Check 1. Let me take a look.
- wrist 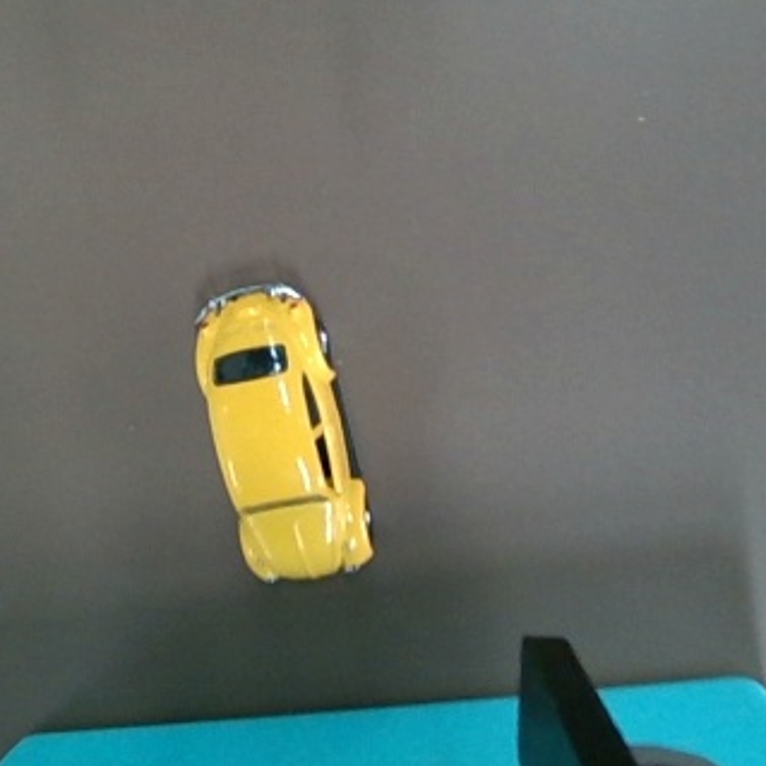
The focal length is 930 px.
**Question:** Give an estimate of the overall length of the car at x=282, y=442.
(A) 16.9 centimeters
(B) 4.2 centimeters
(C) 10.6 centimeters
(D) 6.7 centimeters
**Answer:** C

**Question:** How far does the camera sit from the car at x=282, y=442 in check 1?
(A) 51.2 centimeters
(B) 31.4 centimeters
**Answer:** B

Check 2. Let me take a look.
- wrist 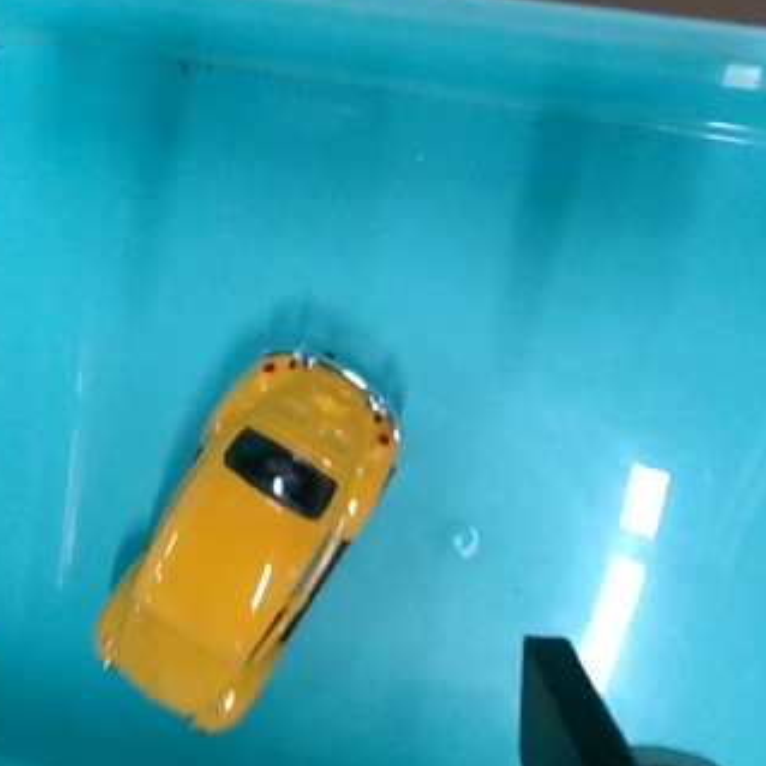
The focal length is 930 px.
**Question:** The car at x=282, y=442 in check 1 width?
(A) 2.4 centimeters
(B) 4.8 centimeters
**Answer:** B

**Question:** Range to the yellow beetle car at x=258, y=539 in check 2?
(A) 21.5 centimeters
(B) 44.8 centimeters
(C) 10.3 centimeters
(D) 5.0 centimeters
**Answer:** A

